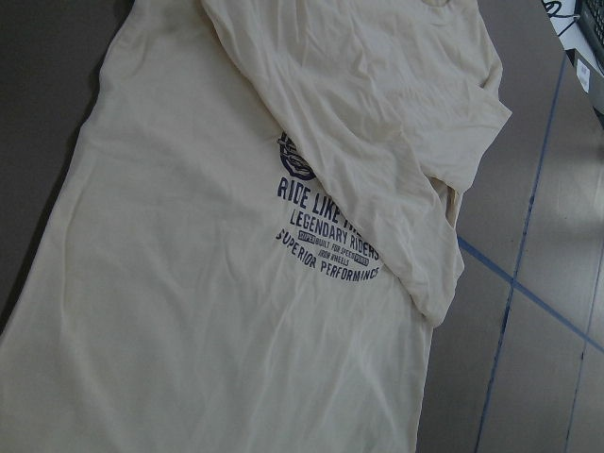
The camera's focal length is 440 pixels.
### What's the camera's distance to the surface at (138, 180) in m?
~0.262 m

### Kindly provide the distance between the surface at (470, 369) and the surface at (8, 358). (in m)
~0.512 m

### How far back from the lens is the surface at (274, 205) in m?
~0.331 m

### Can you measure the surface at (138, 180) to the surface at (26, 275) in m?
~0.078 m

